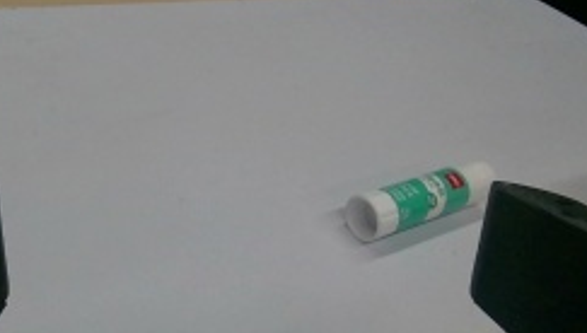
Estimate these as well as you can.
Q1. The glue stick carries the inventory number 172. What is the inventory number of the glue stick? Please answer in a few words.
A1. Inventory number 172

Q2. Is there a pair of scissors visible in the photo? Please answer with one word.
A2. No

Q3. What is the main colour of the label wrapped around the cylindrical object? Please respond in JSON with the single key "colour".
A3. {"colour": "green"}

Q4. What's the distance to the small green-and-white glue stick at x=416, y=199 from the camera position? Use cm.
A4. Roughly 29.4 centimetres from the viewpoint.

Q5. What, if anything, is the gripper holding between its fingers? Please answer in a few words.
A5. Nothing

